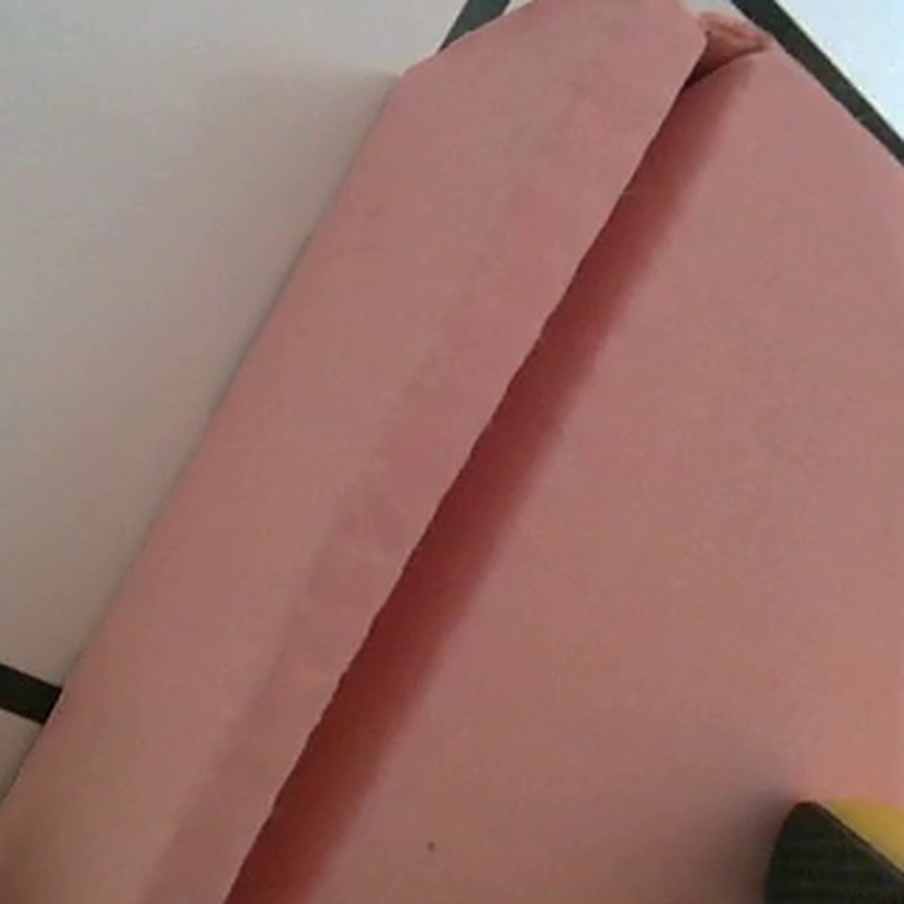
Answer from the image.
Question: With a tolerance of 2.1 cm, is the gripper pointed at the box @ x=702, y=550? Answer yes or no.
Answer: no

